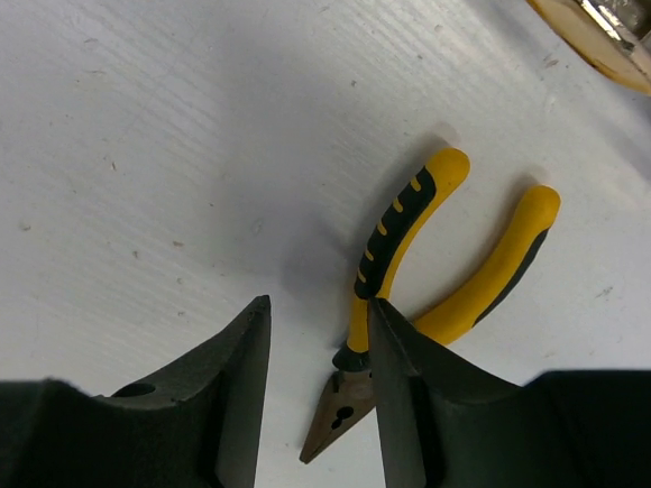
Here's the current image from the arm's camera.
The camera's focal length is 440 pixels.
range the spot at pixel (36, 146) to the spot at pixel (404, 286) (millimetres) = 140
the spot at pixel (399, 146) vs the spot at pixel (644, 241) farther = spot at pixel (644, 241)
the spot at pixel (27, 448) camera range (millimetres) = 33
